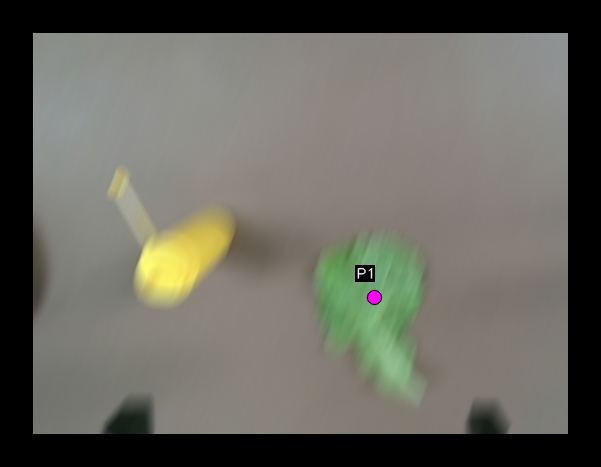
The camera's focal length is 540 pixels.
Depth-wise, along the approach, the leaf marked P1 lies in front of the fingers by 38.2 centimetres.
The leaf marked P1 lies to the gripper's right.
